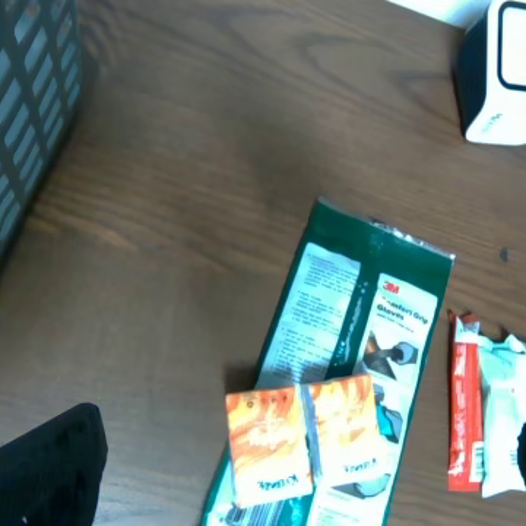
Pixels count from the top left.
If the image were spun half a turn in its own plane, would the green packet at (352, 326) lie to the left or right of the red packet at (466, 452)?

right

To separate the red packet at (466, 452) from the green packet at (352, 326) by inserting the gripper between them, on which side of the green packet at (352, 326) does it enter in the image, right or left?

right

